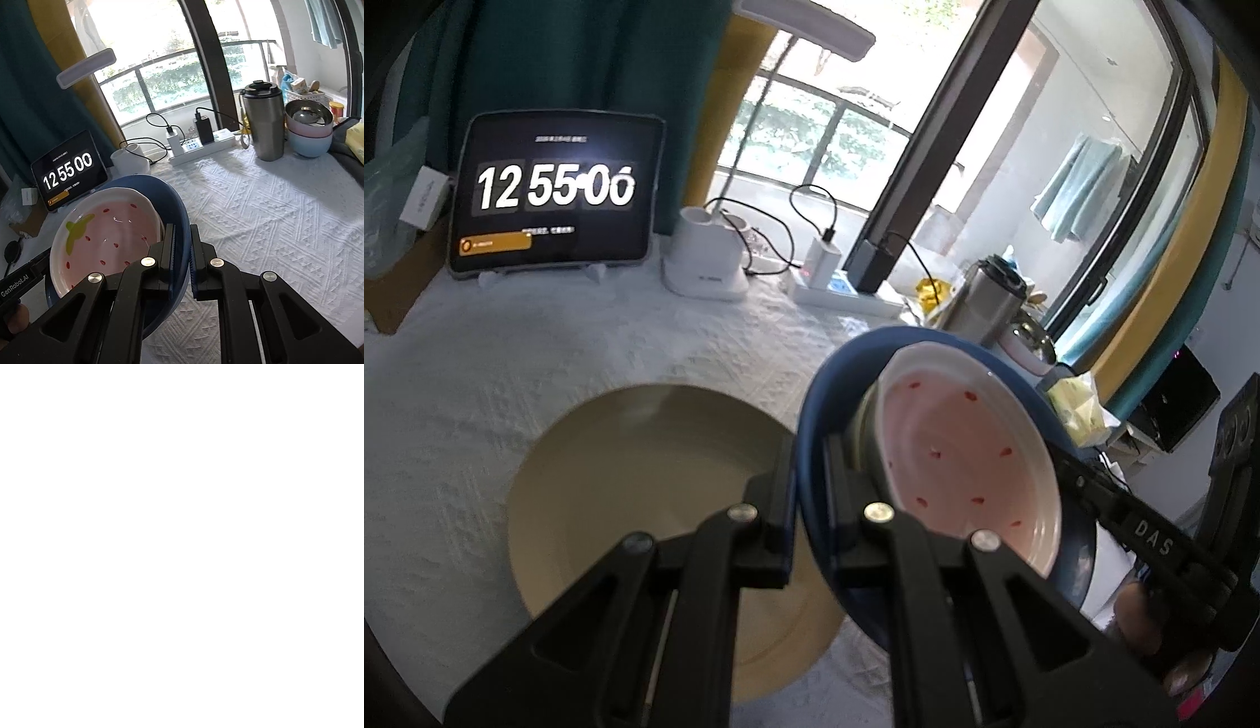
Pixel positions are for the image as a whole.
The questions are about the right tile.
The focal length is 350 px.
Along the camera's viewing axis, point x=618, y=202 is 302 millimetres out.
Of point x=552, y=145 and the pink strawberry-pattern dish @ x=969, y=454, the more distant from the viewpoint is point x=552, y=145.
Looking at the beige plate @ x=633, y=476 and the tablet clock @ x=555, y=191, the camera sits closer to the beige plate.
The z-distance from the camera to point x=1033, y=232 is 2017 millimetres.
Between point x=899, y=122 and point x=808, y=360, the one more in the foreground is point x=808, y=360.
Of point x=908, y=148 and point x=683, y=454, the one sitting further away is point x=908, y=148.
The vector from the pink strawberry-pattern dish @ x=969, y=454 to point x=908, y=148 has a length of 572 millimetres.
Measured point to point, the tablet clock @ x=555, y=191 and the beige plate @ x=633, y=476 are 299 millimetres apart.
